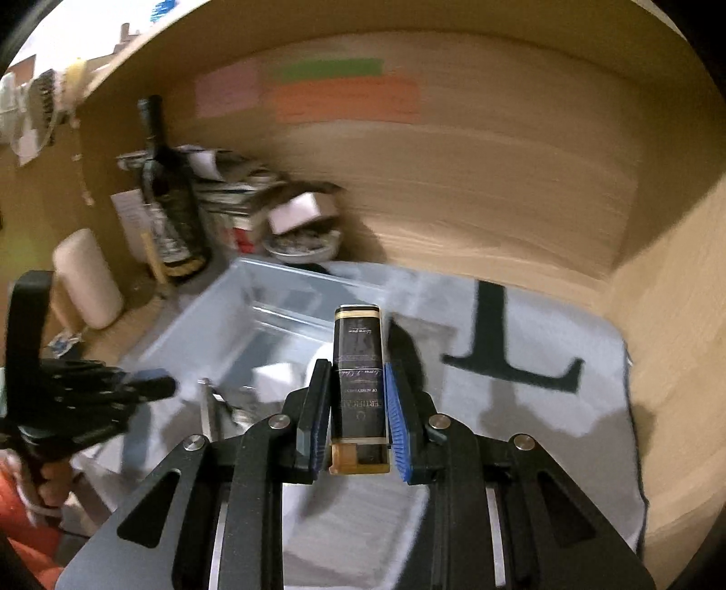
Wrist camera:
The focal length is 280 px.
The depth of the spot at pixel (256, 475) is 0.05 m.
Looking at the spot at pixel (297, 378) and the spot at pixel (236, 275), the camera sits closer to the spot at pixel (297, 378).
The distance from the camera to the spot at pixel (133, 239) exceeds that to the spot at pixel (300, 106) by 0.05 m.
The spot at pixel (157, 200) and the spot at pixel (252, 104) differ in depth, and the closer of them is the spot at pixel (157, 200).
